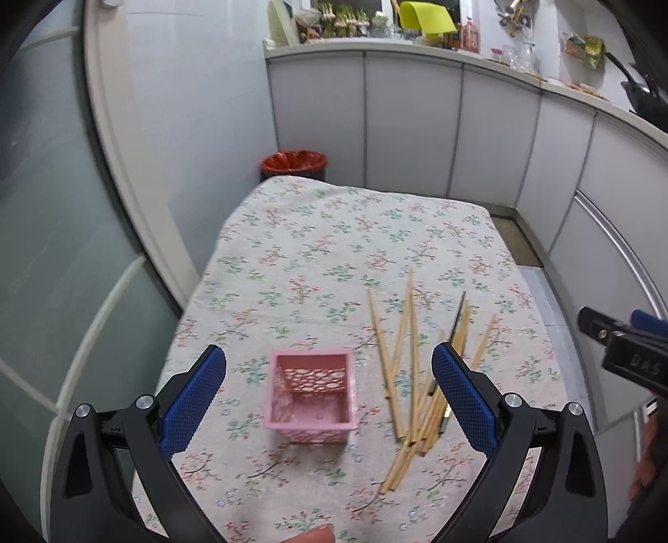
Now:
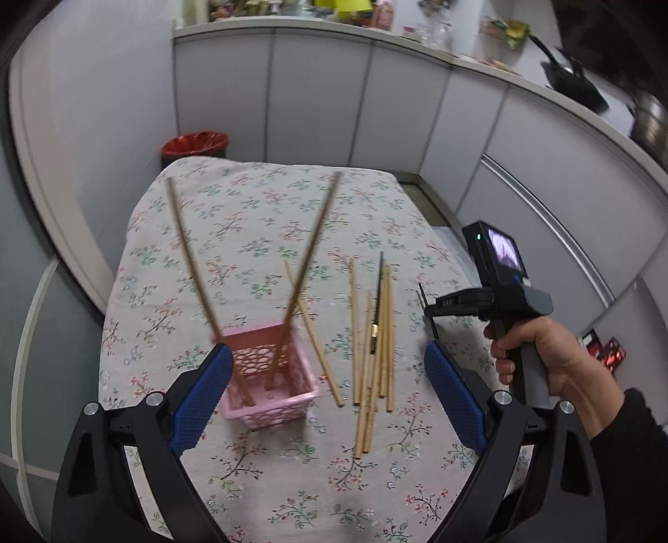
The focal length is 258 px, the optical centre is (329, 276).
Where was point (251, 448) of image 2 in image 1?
[286, 458]
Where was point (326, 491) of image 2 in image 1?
[340, 516]
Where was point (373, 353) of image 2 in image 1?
[431, 395]
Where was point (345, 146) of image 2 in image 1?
[444, 175]
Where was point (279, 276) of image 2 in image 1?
[357, 304]
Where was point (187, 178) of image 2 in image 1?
[282, 196]
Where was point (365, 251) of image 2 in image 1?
[448, 289]
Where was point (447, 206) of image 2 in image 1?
[541, 245]
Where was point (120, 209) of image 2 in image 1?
[216, 217]
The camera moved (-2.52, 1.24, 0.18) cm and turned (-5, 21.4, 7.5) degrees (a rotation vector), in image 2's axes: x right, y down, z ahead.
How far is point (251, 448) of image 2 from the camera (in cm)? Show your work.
In image 1: (286, 458)
Lens distortion: too large to triangulate
Depth by eye ≈ 22.0 cm
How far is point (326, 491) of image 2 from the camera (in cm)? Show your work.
In image 1: (340, 516)
Lens distortion: too large to triangulate
Depth by eye ≈ 19.7 cm
